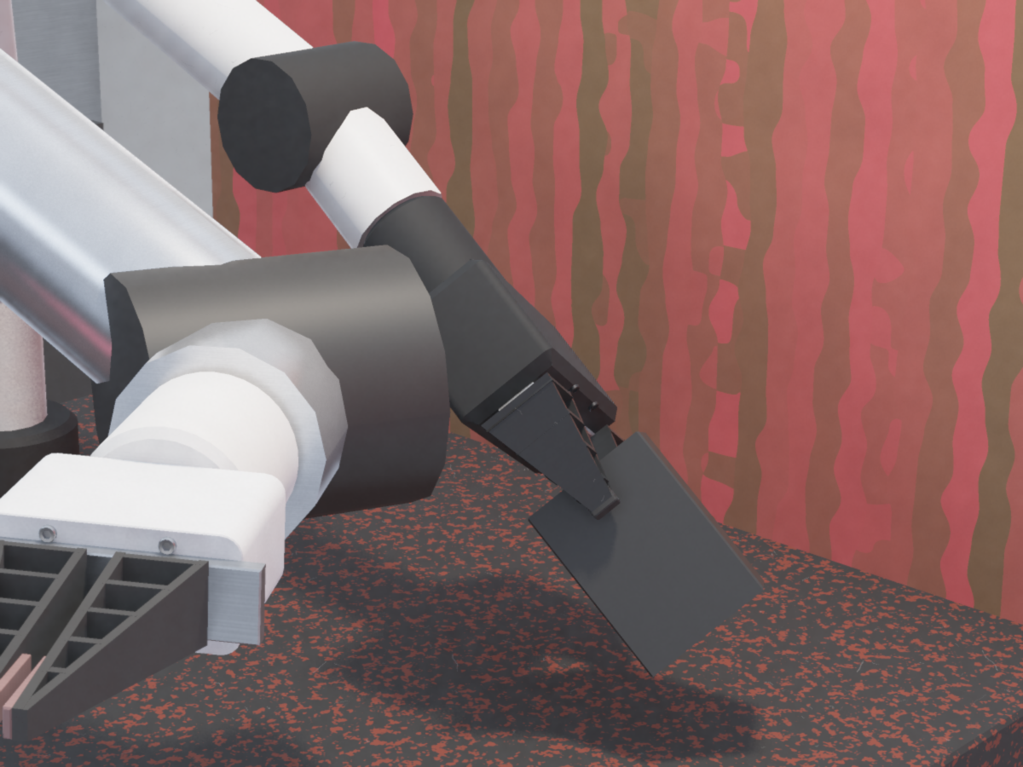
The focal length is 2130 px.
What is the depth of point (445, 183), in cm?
121.6
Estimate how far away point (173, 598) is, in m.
0.566
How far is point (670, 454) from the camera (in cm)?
114.3
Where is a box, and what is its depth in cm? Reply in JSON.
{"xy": [650, 556], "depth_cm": 86.4}
